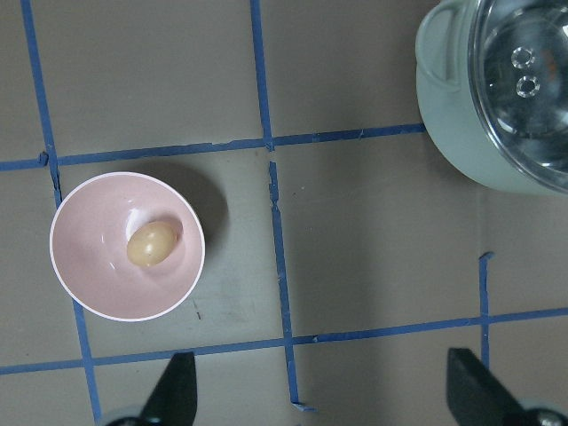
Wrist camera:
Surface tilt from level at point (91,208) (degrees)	62
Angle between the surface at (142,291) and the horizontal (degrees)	60
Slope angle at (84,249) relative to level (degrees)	66
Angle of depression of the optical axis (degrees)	81
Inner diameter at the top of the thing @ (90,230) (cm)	14.2
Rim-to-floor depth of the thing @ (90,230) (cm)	5.8
